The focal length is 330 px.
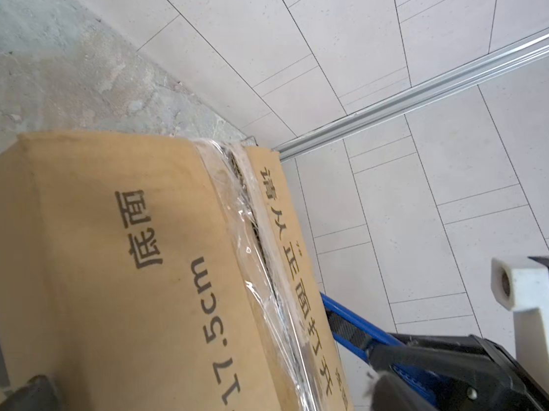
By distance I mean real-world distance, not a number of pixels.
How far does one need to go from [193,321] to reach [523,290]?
238 mm

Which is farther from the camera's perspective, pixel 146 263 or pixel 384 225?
pixel 384 225

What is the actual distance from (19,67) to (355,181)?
2.239ft

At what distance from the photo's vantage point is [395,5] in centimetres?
54.3

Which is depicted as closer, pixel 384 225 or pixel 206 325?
pixel 206 325

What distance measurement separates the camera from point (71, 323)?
80 mm

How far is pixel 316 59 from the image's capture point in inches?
24.25

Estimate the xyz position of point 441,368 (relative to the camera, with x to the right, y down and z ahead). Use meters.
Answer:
(0.116, 0.110, 0.266)

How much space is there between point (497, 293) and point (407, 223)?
48.0cm

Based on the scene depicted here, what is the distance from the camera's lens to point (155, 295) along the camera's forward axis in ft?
0.341

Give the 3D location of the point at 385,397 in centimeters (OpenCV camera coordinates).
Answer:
(2.8, 4.7, 9.4)

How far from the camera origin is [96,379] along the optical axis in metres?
0.081

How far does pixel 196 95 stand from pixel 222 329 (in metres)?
0.562

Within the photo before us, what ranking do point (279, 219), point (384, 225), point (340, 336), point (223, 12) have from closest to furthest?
point (279, 219) < point (340, 336) < point (223, 12) < point (384, 225)

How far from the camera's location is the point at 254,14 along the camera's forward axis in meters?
0.492

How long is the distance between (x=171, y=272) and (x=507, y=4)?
2.307 ft

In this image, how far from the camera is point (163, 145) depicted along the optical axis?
13.0 centimetres

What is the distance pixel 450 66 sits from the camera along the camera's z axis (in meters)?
0.723

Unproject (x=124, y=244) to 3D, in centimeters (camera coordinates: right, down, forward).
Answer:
(-4.8, 1.2, 9.9)

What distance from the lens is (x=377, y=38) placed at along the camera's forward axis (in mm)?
603

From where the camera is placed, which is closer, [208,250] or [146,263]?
[146,263]

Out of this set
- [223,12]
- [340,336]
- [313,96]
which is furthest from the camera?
[313,96]

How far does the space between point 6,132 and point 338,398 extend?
1.037 ft
